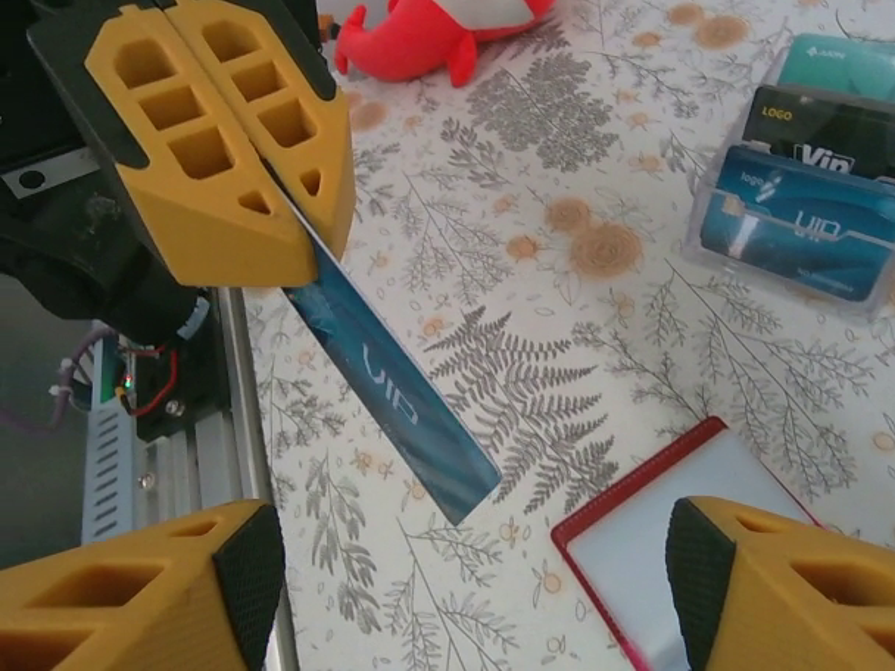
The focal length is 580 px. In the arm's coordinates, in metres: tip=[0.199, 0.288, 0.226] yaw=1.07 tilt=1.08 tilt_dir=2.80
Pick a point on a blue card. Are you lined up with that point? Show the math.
Blue card: pixel (433, 442)
Spot straight below the gripper: (614, 643)
Error right in the image ≈ -0.015 m
Error up in the image ≈ 0.024 m
Image right, in the arm's axes = (cos(yaw), sin(yaw)) = (cos(1.07), sin(1.07)) = (0.480, 0.877)
Image up, in the arm's axes = (-sin(yaw), cos(yaw)) = (-0.877, 0.480)
Move = error right · image right + error up · image up = -0.015 · (0.480, 0.877) + 0.024 · (-0.877, 0.480) = (-0.028, -0.002) m
Target = tip + move = (0.199, 0.288) + (-0.028, -0.002) = (0.171, 0.286) m
Length of the move = √((-0.028)² + (-0.002)²) = 0.028 m
Lined up (within 0.02 m)? 0.028 ≥ 0.02, so no
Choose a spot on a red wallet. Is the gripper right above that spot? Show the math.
Red wallet: pixel (610, 539)
Spot straight below the gripper: (614, 643)
Error right in the image ≈ 0.006 m
Error up in the image ≈ 0.041 m
Image right, in the arm's axes = (cos(yaw), sin(yaw)) = (cos(1.07), sin(1.07)) = (0.480, 0.877)
Image up, in the arm's axes = (-sin(yaw), cos(yaw)) = (-0.877, 0.480)
Move = error right · image right + error up · image up = 0.006 · (0.480, 0.877) + 0.041 · (-0.877, 0.480) = (-0.033, 0.025) m
Target = tip + move = (0.199, 0.288) + (-0.033, 0.025) = (0.166, 0.313) m
Length of the move = √((-0.033)² + 0.025²) = 0.041 m
Lined up (within 0.02 m)? 0.041 ≥ 0.02, so no
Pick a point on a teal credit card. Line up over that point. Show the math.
Teal credit card: pixel (894, 74)
Spot straight below the gripper: (614, 643)
Error right in the image ≈ 0.184 m
Error up in the image ≈ 0.244 m
Image right, in the arm's axes = (cos(yaw), sin(yaw)) = (cos(1.07), sin(1.07)) = (0.480, 0.877)
Image up, in the arm's axes = (-sin(yaw), cos(yaw)) = (-0.877, 0.480)
Move = error right · image right + error up · image up = 0.184 · (0.480, 0.877) + 0.244 · (-0.877, 0.480) = (-0.126, 0.278) m
Target = tip + move = (0.199, 0.288) + (-0.126, 0.278) = (0.073, 0.566) m
Length of the move = √((-0.126)² + 0.278²) = 0.305 m
Already lined up (within 0.02 m)? 0.305 ≥ 0.02, so no
